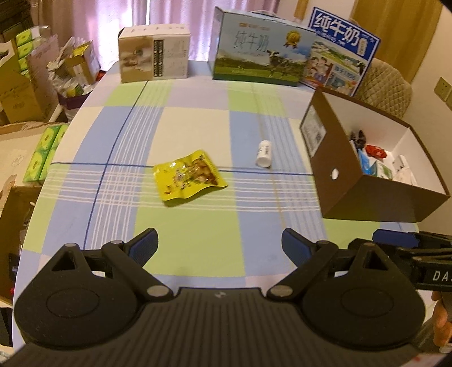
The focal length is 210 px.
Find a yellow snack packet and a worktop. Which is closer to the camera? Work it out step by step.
Yellow snack packet: at (189, 175), depth ≈ 32.2 cm
Worktop: at (198, 248), depth ≈ 26.8 cm
Comparison: 26.8 < 32.2
Closer to the camera: worktop
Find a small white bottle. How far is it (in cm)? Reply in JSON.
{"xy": [264, 154], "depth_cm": 35.6}
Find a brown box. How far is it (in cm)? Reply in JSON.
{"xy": [367, 195], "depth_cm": 26.3}
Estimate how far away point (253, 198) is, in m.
0.331
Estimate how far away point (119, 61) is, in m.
0.427
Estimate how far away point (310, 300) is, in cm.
5.2
